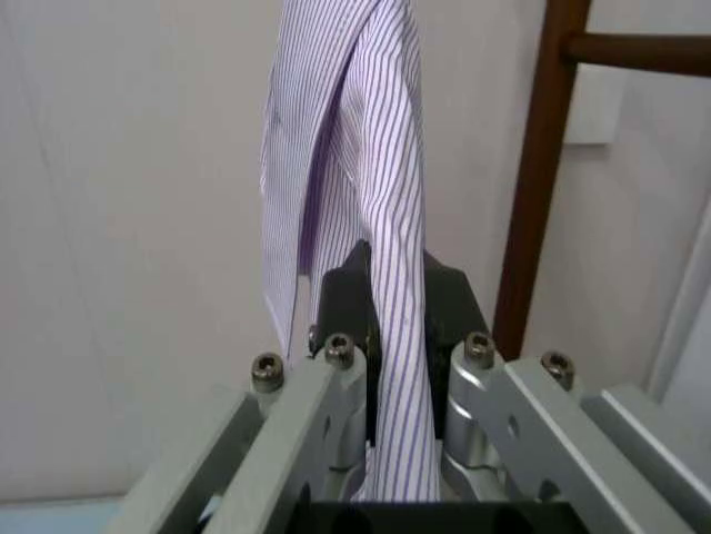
The straight-line distance between the striped fabric @ 389,168 and the brown wooden pole @ 544,168 is 18.1 inches.
The straight-line distance between pixel 561,323 and pixel 428,116 is 15.9 inches.
The straight-line distance between pixel 161,261 and pixel 90,57 is 9.1 inches.
The straight-line distance between pixel 560,125 and pixel 128,201 is 24.7 inches.
Seen from the camera, the brown wooden pole @ 544,168 lies at a depth of 19.7 inches.
Given pixel 428,116 and the striped fabric @ 389,168, the farther one from the lens is pixel 428,116.
Out of pixel 128,201 and pixel 561,323, the one further from the camera is pixel 561,323.
Looking at pixel 161,261 and pixel 90,57, the camera sits closer to pixel 90,57.
